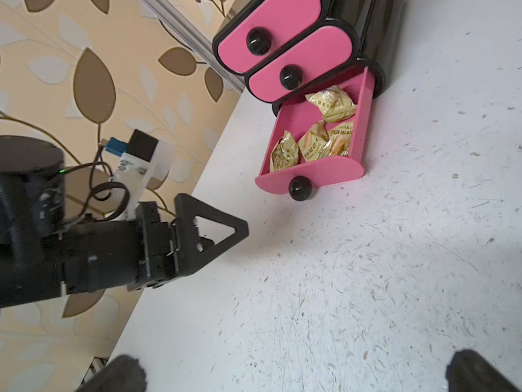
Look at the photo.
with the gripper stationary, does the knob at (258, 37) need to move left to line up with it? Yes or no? No
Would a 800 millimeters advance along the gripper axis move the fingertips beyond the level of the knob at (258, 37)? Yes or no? Yes
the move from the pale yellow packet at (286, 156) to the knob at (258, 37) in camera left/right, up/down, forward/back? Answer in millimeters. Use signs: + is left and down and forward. +35, -130, -65
